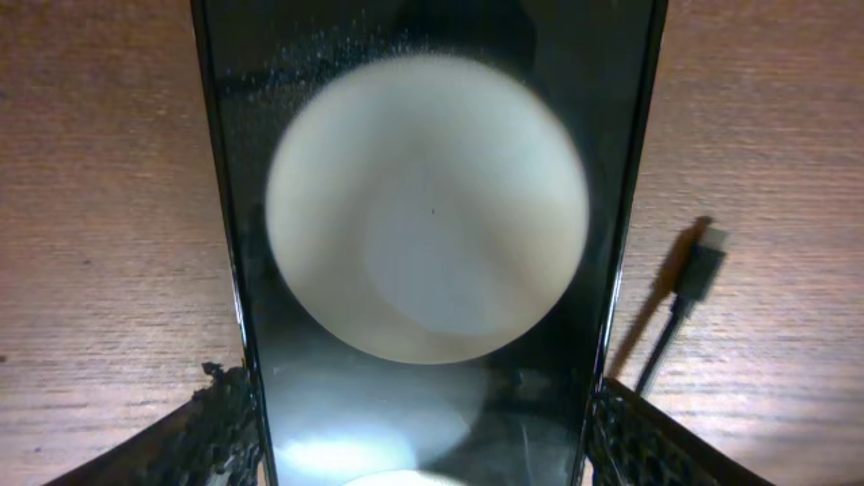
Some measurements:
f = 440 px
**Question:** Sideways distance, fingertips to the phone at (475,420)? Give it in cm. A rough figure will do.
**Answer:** Right: 1 cm

